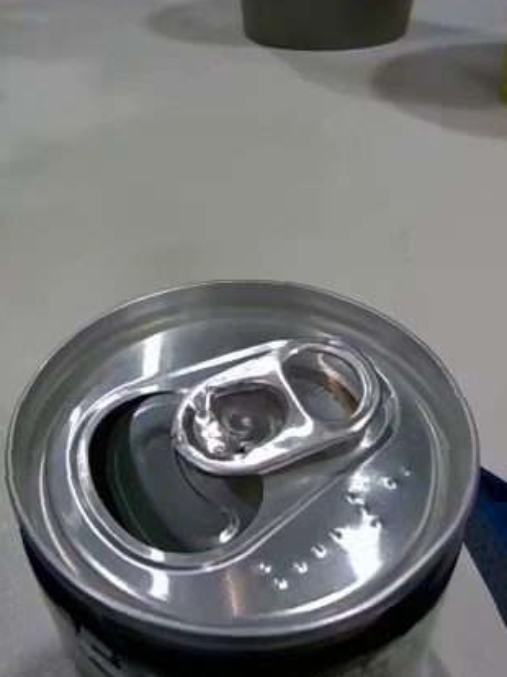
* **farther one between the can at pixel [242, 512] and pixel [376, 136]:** pixel [376, 136]
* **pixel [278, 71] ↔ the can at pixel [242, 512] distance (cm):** 50.0
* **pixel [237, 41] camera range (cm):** 58.3
